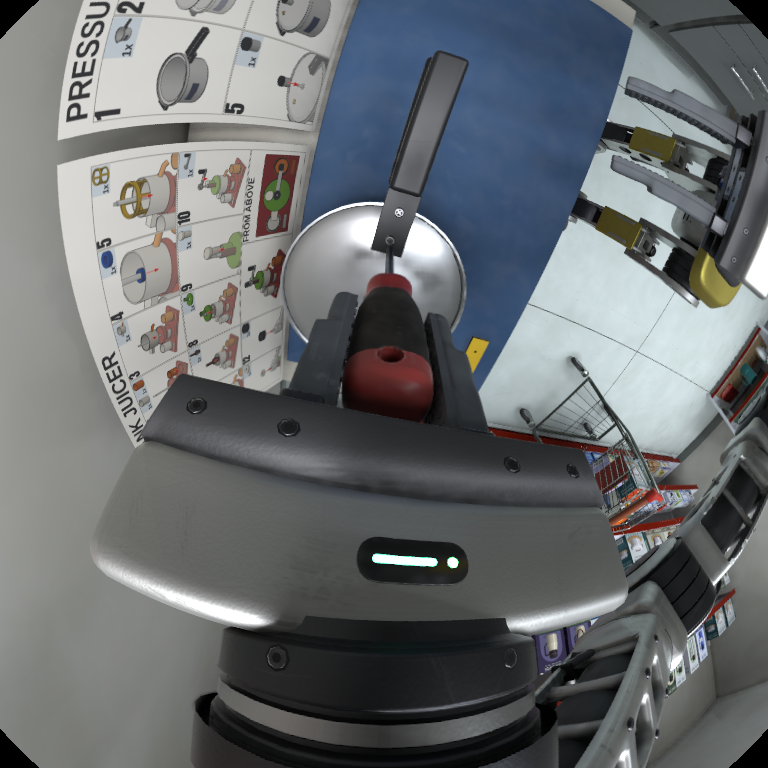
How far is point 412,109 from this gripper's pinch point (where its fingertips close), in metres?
0.216

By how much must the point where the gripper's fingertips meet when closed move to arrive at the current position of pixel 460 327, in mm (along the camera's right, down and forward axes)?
(120, -59, 332)

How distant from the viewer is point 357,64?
9.10 inches

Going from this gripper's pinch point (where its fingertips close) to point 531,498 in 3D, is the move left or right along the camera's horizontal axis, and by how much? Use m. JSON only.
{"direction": "right", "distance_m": 0.030}

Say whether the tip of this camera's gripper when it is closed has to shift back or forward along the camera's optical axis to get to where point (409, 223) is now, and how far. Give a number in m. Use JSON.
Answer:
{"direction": "forward", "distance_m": 0.104}

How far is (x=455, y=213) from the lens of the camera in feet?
1.194

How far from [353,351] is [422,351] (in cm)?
2.4

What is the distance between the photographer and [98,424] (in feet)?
0.927

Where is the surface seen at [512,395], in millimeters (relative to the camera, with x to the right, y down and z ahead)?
(763, 68, 1741)

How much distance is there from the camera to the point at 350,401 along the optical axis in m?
0.102

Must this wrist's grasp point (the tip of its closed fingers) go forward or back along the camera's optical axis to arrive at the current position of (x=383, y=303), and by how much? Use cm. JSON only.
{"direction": "back", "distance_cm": 1.9}

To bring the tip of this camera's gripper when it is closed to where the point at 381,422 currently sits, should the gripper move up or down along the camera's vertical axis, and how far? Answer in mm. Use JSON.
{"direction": "down", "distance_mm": 40}

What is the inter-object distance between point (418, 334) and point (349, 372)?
1.30 inches

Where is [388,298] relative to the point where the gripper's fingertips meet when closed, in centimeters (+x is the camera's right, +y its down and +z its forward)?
(0.0, -0.7, -1.4)

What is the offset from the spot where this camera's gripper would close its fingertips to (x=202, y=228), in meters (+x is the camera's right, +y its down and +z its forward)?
(-0.196, -0.135, 0.114)

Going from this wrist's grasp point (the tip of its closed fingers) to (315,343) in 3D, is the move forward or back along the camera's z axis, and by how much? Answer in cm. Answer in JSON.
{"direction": "back", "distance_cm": 4.6}

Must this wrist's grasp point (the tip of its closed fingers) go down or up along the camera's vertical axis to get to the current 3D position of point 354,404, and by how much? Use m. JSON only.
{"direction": "down", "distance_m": 0.038}

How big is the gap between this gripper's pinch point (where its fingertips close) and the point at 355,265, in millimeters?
174

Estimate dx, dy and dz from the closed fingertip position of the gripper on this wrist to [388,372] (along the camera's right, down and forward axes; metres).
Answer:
(-0.001, 0.028, -0.053)

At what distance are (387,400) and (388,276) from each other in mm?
91
